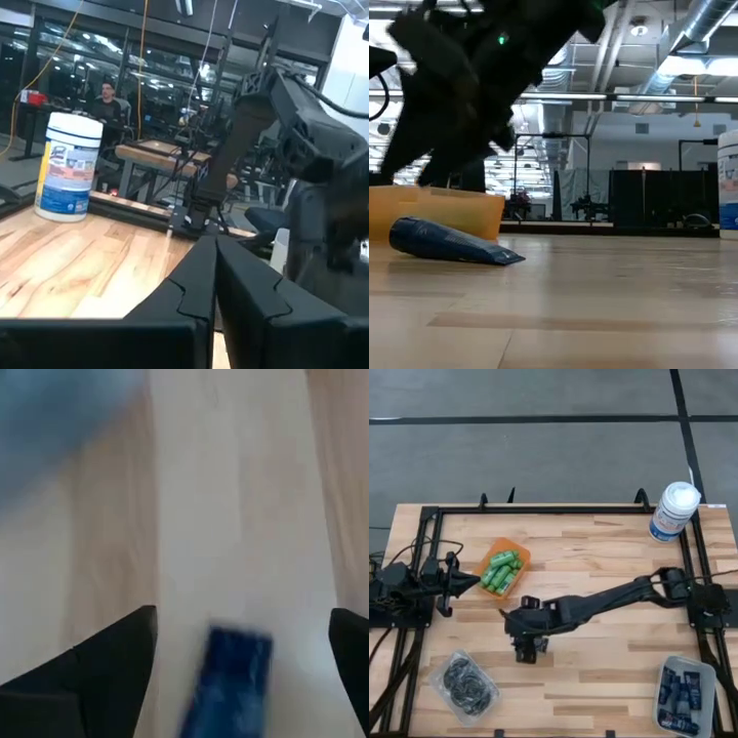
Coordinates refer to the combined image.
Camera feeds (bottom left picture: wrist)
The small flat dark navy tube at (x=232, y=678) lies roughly 0.041m from the fingertips.
